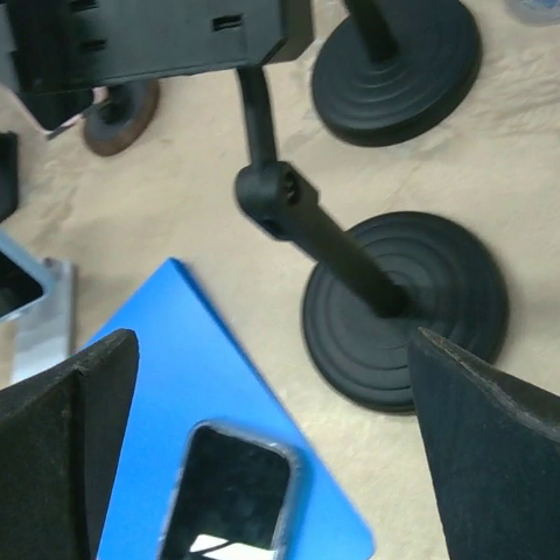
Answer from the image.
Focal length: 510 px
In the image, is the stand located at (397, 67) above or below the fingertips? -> The stand located at (397, 67) appears above the fingertips in the image.
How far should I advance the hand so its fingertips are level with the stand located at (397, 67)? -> The stand located at (397, 67) is 22.1 centimetres ahead.
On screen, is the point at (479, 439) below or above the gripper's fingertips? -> The point at (479, 439) appears below the gripper's fingertips in the photo.
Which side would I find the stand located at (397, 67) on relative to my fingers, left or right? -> Right!
